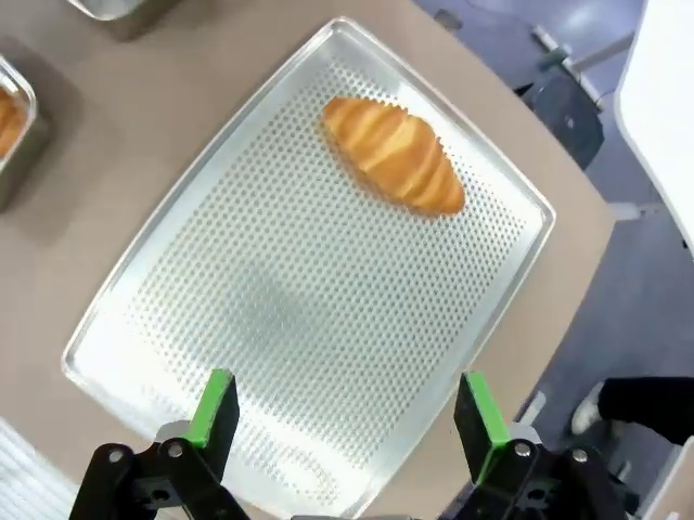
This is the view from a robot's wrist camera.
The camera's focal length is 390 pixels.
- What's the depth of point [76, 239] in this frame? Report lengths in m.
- 0.282 meters.
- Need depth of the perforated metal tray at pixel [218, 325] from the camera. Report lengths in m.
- 0.311 meters.
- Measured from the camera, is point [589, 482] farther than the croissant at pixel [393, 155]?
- No.
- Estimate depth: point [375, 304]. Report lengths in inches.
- 13.5 inches.
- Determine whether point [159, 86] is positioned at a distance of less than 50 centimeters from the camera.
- Yes.
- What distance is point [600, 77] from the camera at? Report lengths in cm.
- 148.9 centimeters.
